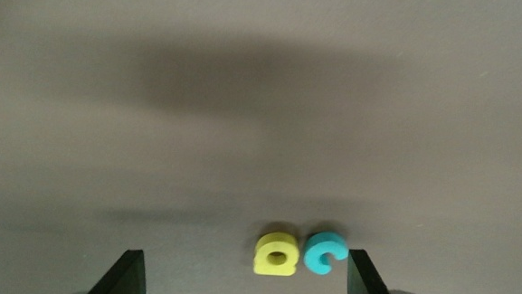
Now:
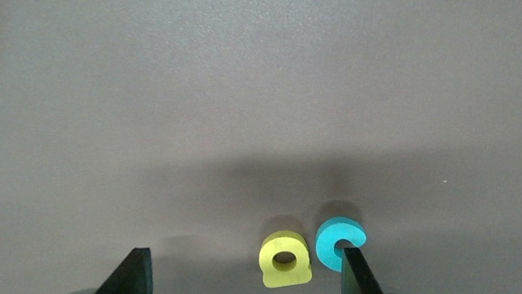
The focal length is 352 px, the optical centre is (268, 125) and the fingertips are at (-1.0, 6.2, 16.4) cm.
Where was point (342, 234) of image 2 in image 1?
[328, 249]
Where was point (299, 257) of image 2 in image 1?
[290, 257]
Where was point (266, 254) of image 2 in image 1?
[260, 251]
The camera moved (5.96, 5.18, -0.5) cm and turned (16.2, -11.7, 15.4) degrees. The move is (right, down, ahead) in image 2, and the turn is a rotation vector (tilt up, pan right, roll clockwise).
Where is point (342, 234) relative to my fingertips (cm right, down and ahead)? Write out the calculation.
Same point in image 1: (328, 249)
Lens distortion: small
Without the rotation = (328, 249) rotated by (-16.2, 11.7, -15.4) degrees = (476, 353)
Shift in x = 476 - 342 = 134 px
Pixels from centre = 476 - 268 = 208 px
Depth = (focal length * move right - pixels from centre * move ahead) / shift = (352 * 5.96 - 208 * (-0.5)) / 134 = (2097.92 - (-104)) / 134 = 2201.92 / 134 = 16.4 cm
Right of the camera = (x - centre x) * depth / focal length = (342 - 268) * 16.4 / 352 = 3.4 cm
Down from the camera = (y - centre y) * depth / focal length = (234 - 125) * 16.4 / 352 = 5.1 cm
From the fingertips = (right, down, depth) - fingertips = (3.4, 5.1, 16.4) - (-1.0, 6.2, 16.4) = (4.4, -1.1, 0.0) cm
Between the fingers? maybe
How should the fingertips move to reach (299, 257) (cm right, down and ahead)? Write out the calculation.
Same point in image 1: (290, 257)
Lens distortion: small
Without the rotation = (290, 257) rotated by (-16.2, 11.7, -15.4) degrees = (432, 373)
Shift in x = 432 - 299 = 133 px
Pixels from centre = 432 - 268 = 164 px
Depth = (focal length * move right - pixels from centre * move ahead) / shift = (352 * 5.96 - 164 * (-0.5)) / 133 = (2097.92 - (-82)) / 133 = 2179.92 / 133 = 16.4 cm
Right of the camera = (x - centre x) * depth / focal length = (299 - 268) * 16.4 / 352 = 1.4 cm
Down from the camera = (y - centre y) * depth / focal length = (257 - 125) * 16.4 / 352 = 6.1 cm
From the fingertips = (right, down, depth) - fingertips = (1.4, 6.1, 16.4) - (-1.0, 6.2, 16.4) = (2.4, -0.1, 0.0) cm
Between the fingers? maybe
